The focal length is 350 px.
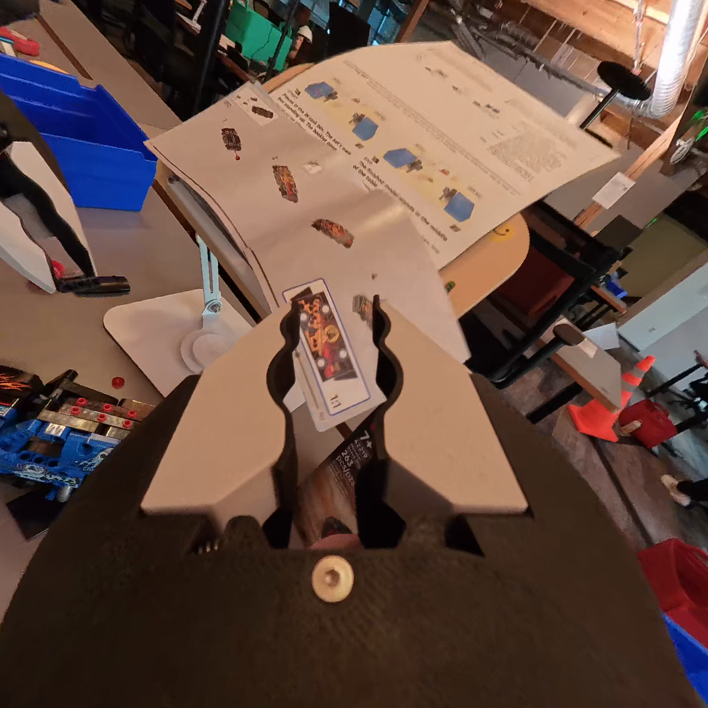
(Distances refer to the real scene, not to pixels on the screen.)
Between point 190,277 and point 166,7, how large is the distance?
95.35 inches

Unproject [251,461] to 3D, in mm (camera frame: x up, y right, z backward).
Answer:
(-21, -21, -70)

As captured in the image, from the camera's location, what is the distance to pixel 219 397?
0.084m

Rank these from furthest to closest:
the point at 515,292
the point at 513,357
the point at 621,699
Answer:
the point at 515,292
the point at 513,357
the point at 621,699

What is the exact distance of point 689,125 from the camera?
4257 mm

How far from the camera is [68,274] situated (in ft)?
1.285

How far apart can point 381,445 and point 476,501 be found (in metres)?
0.020

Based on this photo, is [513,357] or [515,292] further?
[515,292]

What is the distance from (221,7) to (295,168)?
0.912m

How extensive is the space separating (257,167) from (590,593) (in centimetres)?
33.0

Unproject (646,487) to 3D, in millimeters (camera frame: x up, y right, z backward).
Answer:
(-1003, 2214, -2840)

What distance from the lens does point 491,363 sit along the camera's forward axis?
4.457ft

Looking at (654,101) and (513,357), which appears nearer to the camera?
(513,357)

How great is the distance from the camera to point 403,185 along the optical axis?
0.321m

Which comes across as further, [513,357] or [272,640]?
[513,357]

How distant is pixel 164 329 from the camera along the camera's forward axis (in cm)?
41.6

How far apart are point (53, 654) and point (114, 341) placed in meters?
0.400

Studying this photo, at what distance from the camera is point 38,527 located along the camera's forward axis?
0.247 meters

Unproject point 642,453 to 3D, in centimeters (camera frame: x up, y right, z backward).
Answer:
(-87.0, 256.0, -331.1)

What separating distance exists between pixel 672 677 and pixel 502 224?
31.6 centimetres

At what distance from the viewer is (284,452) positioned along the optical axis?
0.238 feet

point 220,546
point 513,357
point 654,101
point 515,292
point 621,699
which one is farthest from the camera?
point 654,101

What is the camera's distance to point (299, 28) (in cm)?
294.9
